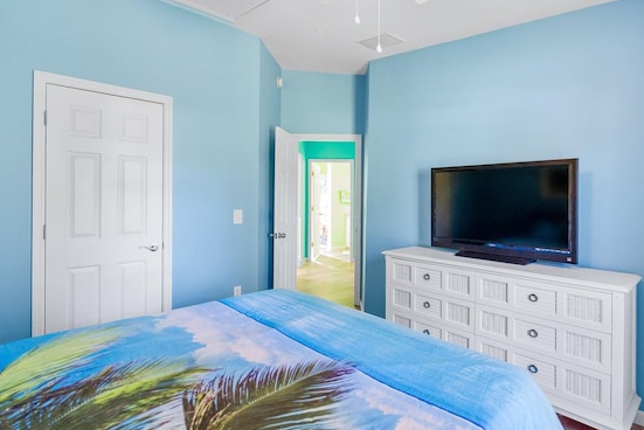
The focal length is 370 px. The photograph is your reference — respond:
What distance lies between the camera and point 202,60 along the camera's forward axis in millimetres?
3002

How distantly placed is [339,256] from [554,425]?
277 inches

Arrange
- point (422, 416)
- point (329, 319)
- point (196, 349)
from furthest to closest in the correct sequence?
point (329, 319)
point (196, 349)
point (422, 416)

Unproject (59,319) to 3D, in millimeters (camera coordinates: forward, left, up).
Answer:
(2387, 1700, -679)

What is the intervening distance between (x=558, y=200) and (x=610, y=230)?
415 mm

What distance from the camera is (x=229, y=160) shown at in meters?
3.19

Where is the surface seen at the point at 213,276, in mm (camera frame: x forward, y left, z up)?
(3102, 917, -521)

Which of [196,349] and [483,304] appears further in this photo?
[483,304]

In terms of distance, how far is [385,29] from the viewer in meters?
3.03

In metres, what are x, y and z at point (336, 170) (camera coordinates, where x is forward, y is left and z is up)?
(9.27, -0.36, 1.13)

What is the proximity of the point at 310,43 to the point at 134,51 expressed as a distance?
4.85 ft

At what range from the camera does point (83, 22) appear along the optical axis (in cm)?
245

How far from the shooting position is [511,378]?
1.13m

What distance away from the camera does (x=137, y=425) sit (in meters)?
0.90

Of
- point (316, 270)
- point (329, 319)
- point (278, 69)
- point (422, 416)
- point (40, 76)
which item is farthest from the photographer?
point (316, 270)

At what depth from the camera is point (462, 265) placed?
8.15 feet

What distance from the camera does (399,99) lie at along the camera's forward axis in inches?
136

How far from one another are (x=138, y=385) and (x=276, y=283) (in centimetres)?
252

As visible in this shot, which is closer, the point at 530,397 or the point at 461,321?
the point at 530,397

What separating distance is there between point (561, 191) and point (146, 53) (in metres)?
3.03

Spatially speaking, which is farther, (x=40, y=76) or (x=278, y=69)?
(x=278, y=69)

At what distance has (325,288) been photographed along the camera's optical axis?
17.2ft

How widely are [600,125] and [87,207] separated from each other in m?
3.48
